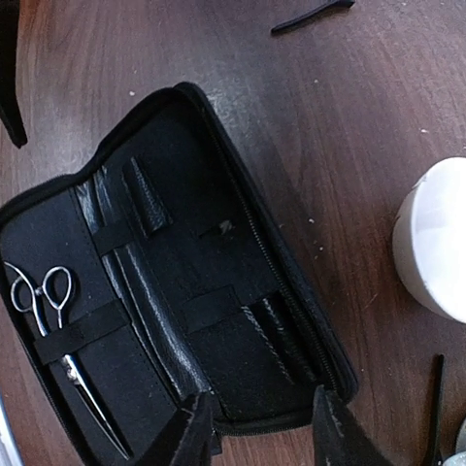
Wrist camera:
Given the fingertips' 80 millimetres straight-line range, does the white bowl seen at (458, 233) lie in range?
Nope.

Is the black case seen at (195, 301) positioned on the left of my jaws?
Yep.

Is advancing the gripper 60 millimetres enough to take its fingertips past the black case seen at (195, 301)?
Nope.

